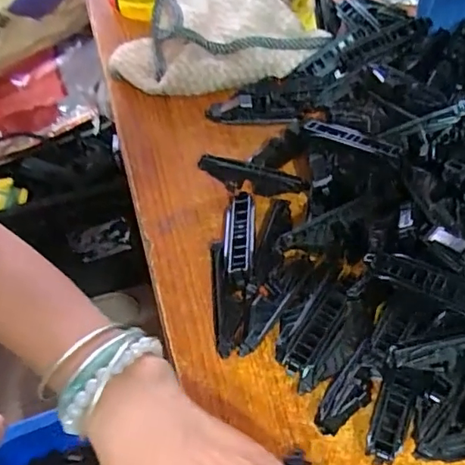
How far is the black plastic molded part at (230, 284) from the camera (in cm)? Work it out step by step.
Edge pixels: (235, 195), (227, 357)
Physical span ≈ 10.9 cm
Span in pixels = sqrt((235 - 227)^2 + (357 - 195)^2) = 162 px
Focal length ≈ 530 px
Depth = focal length * physical span / span in pixels = 530 * 10.9 / 162 = 35.7 cm
